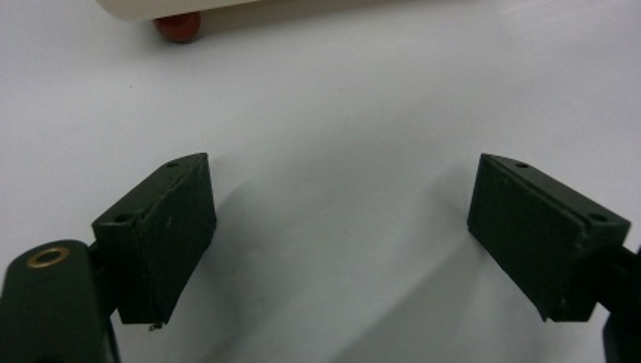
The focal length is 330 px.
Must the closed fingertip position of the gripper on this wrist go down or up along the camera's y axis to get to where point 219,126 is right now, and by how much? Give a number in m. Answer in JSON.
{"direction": "up", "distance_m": 0.024}

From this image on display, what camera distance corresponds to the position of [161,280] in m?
0.066

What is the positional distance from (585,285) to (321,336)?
6.9 centimetres

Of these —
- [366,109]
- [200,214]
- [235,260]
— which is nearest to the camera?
[200,214]

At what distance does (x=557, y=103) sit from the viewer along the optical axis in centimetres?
14.0

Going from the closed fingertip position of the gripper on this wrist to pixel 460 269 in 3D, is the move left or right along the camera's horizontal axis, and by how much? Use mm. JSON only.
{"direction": "right", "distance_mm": 36}

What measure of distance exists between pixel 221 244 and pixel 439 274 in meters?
0.074

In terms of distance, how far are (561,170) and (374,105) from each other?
76mm

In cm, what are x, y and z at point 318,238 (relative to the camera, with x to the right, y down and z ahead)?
(-0.1, 1.9, 11.3)

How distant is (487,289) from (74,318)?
4.23 inches

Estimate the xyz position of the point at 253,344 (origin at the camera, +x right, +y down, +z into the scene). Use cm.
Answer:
(-2.1, 5.0, 10.0)

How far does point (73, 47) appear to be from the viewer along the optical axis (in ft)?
0.491

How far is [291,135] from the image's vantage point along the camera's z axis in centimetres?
13.0

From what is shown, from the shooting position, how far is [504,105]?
0.456 ft

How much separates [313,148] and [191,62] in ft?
0.232

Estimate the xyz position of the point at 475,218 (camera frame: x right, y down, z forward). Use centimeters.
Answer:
(4.4, 1.0, 9.3)

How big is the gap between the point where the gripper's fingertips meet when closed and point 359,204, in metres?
0.010

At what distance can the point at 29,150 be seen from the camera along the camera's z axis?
0.415ft

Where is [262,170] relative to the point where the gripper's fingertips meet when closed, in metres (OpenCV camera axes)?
(-0.032, -0.006, 0.012)

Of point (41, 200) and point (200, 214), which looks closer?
point (200, 214)

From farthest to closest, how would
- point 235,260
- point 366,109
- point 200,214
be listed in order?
point 366,109 → point 235,260 → point 200,214

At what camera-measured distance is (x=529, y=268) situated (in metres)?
0.069

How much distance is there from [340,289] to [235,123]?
0.076 meters

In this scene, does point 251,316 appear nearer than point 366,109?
Yes

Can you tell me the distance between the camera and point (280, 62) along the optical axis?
0.482 feet

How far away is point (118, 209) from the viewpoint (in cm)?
6.4
